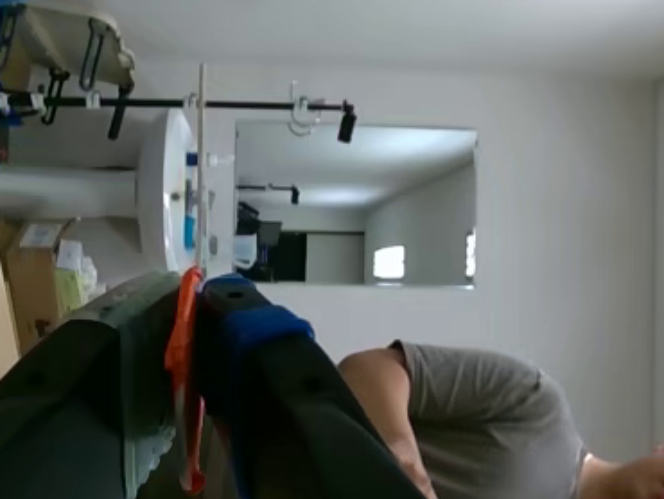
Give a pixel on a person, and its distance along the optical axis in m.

x=492, y=453, 0.99 metres

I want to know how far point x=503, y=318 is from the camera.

~2.48 metres

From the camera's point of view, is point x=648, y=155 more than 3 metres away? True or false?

false

